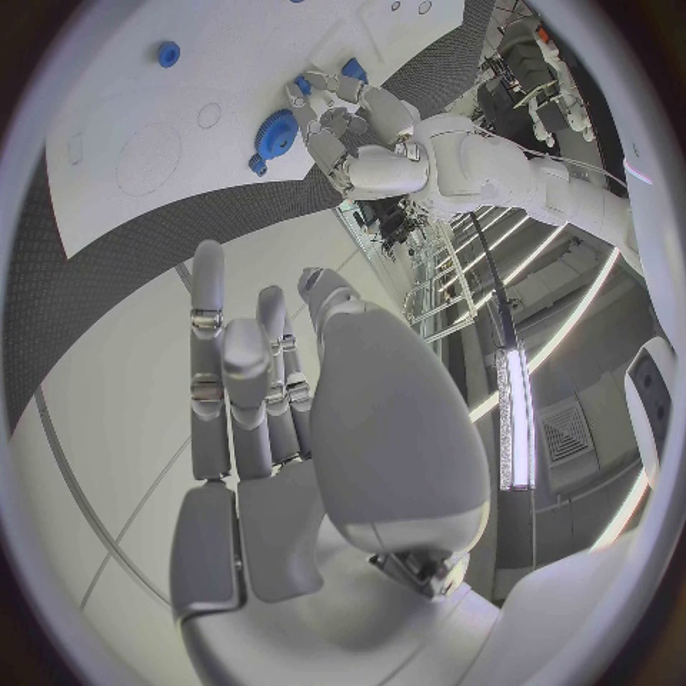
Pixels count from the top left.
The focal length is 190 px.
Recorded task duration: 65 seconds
Operator: Could you check which is nearer to the camera, the spot at [226, 143] or the spot at [400, 236]?
Robot: The spot at [226, 143]
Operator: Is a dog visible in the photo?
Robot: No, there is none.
Operator: Of the spot at [257, 183] and the spot at [210, 173], which has the smaller depth?
Robot: The spot at [210, 173]
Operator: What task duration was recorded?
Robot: 65 seconds
Operator: closer to camera: the toothed disc @ [273, 136] or the spot at [509, 319]?
Robot: The toothed disc @ [273, 136]
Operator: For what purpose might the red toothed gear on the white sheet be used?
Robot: The toothed gear is blue, not red.
Operator: Do you think the spot at [242, 220] or the spot at [185, 432] is closer to the camera?
Robot: The spot at [242, 220]
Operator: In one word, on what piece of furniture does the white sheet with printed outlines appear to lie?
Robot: Table
